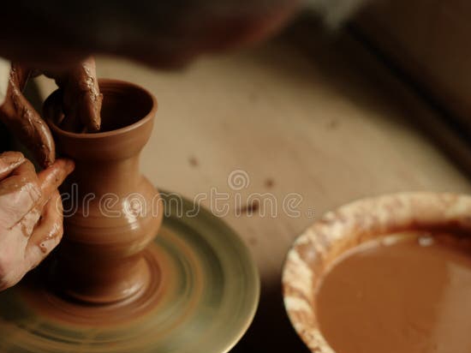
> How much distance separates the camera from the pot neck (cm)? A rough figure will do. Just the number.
85
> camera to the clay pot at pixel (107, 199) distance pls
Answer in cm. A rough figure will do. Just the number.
86
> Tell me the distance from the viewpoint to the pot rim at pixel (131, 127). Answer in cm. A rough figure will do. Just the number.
81
